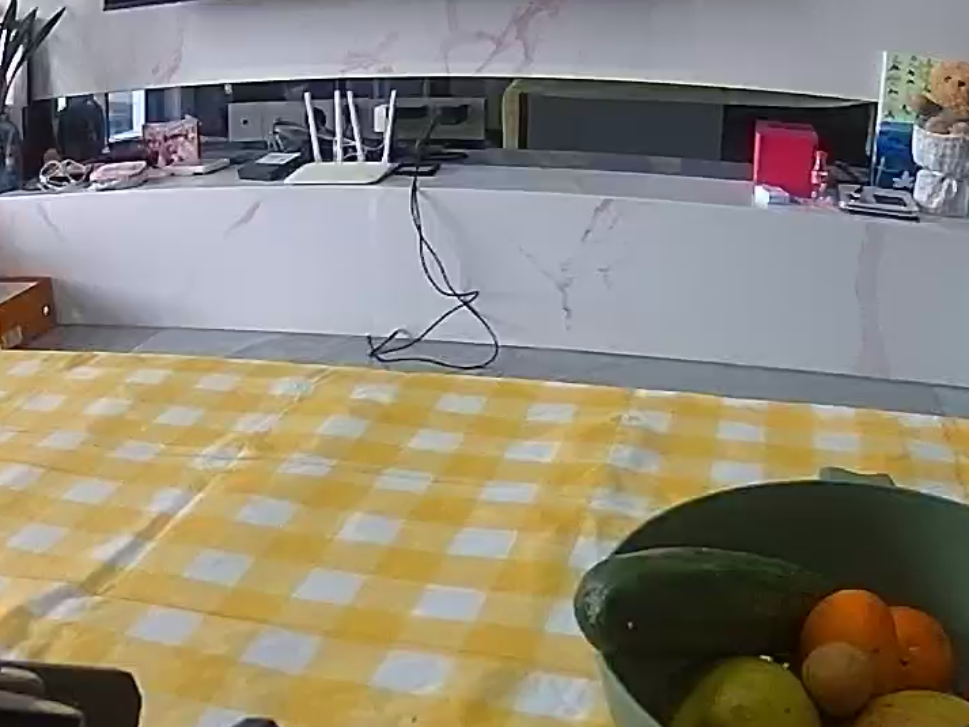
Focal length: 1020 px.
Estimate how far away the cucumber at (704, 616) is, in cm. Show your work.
Actual size ≈ 3.6 cm
Edge pixels: (703, 549), (706, 658)
Apparent size = √((706 − 703)² + (658 − 549)²) = 109 px
Distance from the camera = focal length × actual size / apparent size = 1020 × 3.6 / 109 = 33.7 cm
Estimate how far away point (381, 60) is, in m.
1.960
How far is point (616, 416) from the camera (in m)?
0.660
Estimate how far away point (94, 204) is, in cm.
190.9
